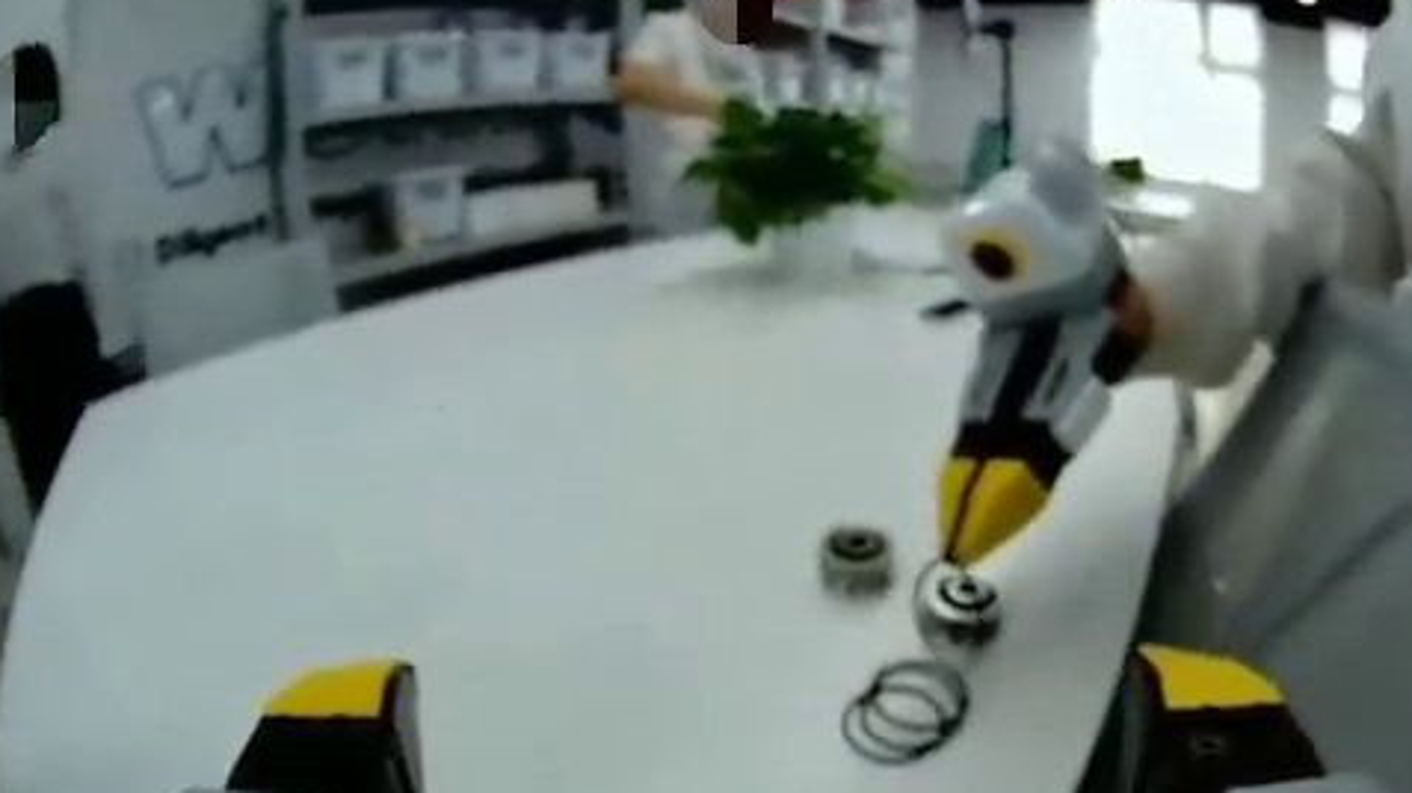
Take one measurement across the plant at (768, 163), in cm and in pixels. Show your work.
Physical span ≈ 28.6 cm
Edge pixels: (702, 182), (876, 134)
Apparent span = √((876 − 702)² + (182 − 134)²) = 180 px
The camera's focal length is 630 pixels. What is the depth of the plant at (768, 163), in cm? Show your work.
Depth = focal length × physical span / apparent span = 630 × 28.6 / 180 = 100.1 cm
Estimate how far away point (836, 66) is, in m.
3.913
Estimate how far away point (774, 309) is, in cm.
86.4
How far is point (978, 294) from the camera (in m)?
0.294
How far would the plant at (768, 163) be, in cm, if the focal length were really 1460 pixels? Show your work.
Depth = focal length × physical span / apparent span = 1460 × 28.6 / 180 = 232.0 cm
